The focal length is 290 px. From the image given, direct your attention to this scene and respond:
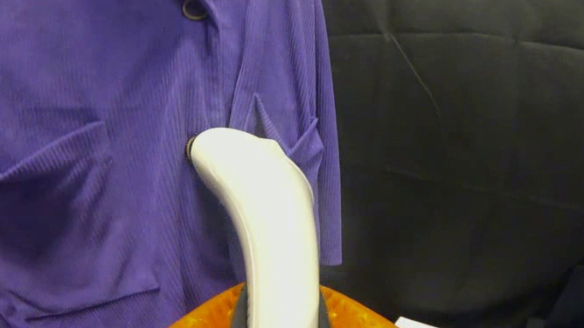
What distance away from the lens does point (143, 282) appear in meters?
0.179

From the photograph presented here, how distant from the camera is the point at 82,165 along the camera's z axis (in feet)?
0.484

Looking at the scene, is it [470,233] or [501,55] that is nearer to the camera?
[501,55]

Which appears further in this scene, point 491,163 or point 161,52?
point 491,163

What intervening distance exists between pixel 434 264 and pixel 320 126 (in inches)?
21.89

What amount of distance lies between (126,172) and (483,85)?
2.075 feet

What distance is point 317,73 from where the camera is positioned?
0.962ft

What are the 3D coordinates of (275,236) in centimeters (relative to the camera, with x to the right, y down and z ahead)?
(-0.7, 3.5, 11.6)

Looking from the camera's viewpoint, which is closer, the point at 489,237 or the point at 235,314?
the point at 235,314

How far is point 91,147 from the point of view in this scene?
5.93 inches

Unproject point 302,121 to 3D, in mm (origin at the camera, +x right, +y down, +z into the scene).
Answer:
(10, -46, 266)

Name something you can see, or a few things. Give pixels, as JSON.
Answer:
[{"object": "hanger-hung purple shirt", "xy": [81, 127]}]

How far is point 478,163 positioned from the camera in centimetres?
52.1

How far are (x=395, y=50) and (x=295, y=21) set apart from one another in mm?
449

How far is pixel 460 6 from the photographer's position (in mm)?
471

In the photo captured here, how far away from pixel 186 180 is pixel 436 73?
22.82 inches

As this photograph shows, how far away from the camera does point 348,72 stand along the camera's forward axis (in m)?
0.673

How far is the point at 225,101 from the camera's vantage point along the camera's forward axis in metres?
0.204
